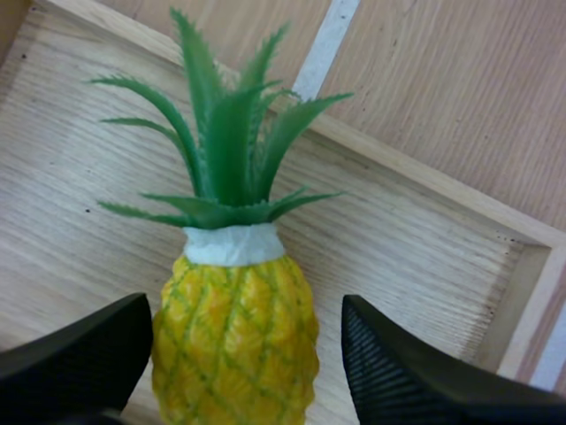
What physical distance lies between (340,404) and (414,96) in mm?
144

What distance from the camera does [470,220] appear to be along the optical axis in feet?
0.497

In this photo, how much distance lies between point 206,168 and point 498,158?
138 mm

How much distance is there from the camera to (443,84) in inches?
6.30

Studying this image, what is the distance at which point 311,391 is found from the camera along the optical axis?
0.356 feet

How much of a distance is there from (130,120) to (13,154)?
5.2cm

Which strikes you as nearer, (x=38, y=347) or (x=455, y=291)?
(x=38, y=347)

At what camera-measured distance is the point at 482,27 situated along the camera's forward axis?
6.30 inches

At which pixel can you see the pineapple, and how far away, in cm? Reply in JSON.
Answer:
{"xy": [234, 340], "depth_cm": 9.4}

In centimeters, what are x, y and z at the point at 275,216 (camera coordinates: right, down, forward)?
(-0.3, 0.0, 11.0)

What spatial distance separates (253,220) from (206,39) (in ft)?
0.337

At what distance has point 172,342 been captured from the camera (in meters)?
0.099

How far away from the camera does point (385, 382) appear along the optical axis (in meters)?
0.078

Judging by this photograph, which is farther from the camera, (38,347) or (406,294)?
(406,294)

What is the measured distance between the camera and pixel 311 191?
0.151 m

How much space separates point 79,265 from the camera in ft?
0.487

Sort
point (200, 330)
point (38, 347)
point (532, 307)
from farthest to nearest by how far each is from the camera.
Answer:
1. point (532, 307)
2. point (200, 330)
3. point (38, 347)

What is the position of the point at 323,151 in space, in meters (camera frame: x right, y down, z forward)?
(0.016, -0.028, 0.150)
